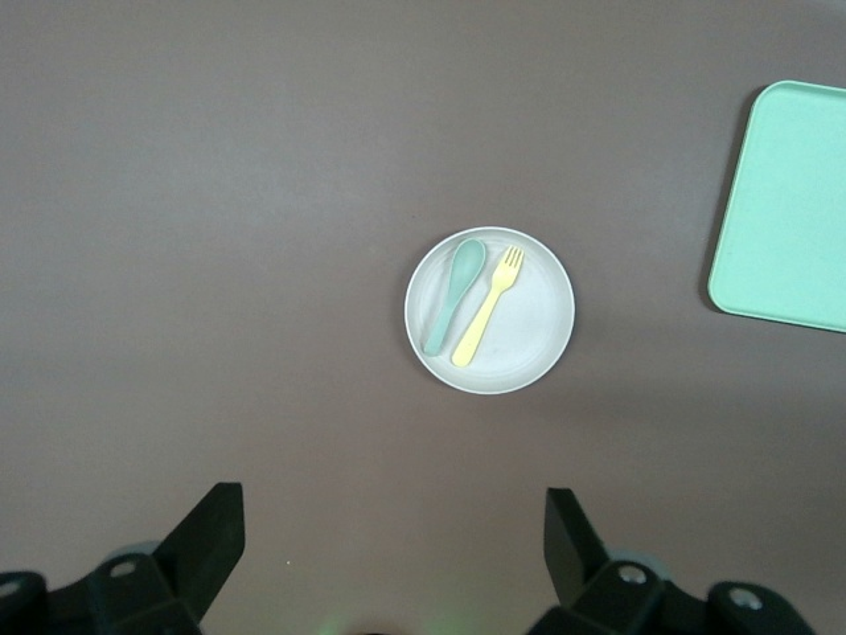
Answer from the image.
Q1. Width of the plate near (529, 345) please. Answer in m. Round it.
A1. approx. 0.20 m

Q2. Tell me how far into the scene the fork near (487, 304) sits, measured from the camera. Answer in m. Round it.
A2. approx. 0.62 m

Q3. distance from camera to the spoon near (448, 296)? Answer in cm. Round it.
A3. approx. 62 cm

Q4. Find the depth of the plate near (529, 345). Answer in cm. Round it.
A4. approx. 63 cm

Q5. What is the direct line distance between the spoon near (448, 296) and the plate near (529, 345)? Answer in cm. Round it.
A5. approx. 12 cm

